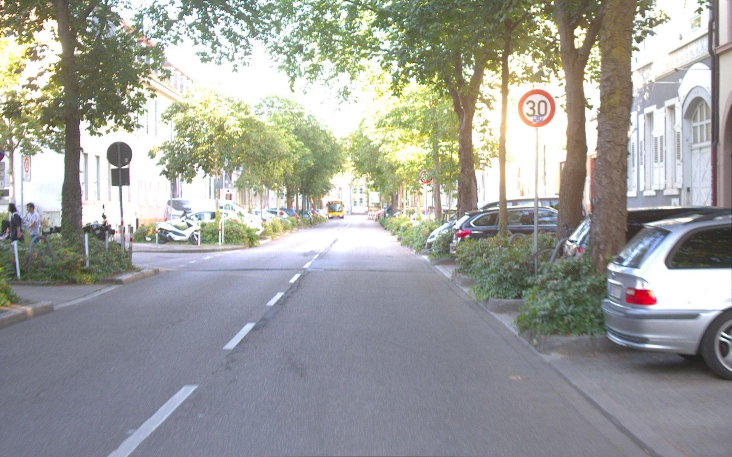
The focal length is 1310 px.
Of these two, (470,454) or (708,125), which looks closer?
(470,454)

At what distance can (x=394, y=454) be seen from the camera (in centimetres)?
844

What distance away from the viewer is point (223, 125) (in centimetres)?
5359

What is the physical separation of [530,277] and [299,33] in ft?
56.1

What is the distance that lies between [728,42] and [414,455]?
24851 mm

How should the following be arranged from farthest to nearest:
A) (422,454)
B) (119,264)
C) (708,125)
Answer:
(708,125)
(119,264)
(422,454)

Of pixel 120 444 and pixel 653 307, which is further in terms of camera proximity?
pixel 653 307

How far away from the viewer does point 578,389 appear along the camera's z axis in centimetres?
1168

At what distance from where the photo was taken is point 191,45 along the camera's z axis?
30.4 metres

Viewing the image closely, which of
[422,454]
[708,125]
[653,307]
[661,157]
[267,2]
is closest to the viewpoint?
[422,454]

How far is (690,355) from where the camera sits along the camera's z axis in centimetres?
1112

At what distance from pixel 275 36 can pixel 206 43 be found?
172cm

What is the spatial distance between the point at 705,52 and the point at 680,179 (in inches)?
173

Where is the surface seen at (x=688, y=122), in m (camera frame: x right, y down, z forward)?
(8.64, -2.68, 34.72)

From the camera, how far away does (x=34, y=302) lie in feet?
67.0

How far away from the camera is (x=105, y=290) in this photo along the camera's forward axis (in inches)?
957

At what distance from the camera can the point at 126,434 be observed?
29.2 ft

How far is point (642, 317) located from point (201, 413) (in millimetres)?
3946

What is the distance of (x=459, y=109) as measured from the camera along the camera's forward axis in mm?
42882

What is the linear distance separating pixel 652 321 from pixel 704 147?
23.9 metres

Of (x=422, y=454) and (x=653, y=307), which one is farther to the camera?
(x=653, y=307)

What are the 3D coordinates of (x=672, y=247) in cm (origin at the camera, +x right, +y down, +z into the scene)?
(266, 20, 1125)

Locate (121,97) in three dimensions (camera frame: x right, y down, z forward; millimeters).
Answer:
(-5211, -2702, 28122)
